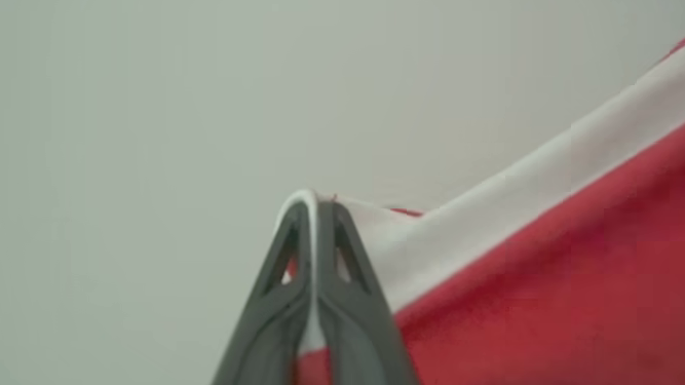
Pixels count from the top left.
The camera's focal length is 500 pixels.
camera to the point at (7, 117) distance pls Answer: 402 mm
Estimate depth: the point at (279, 25). Answer: 459 mm
Could you tell me how far apart the point at (128, 3) and the point at (7, 117) really are? Answer: 143 mm
What depth does the camera see the point at (93, 68) at? Answer: 421 mm
What's the camera's distance to the point at (128, 3)? Answer: 434 mm
